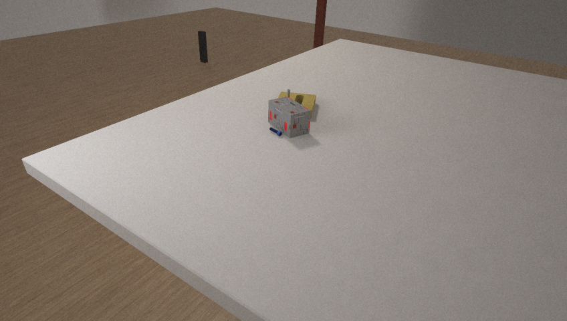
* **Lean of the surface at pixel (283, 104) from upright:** 89°
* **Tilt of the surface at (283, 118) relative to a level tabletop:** 90°
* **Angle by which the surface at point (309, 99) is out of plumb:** 90°
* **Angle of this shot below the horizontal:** 31°
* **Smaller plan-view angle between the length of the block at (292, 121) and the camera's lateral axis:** 58°
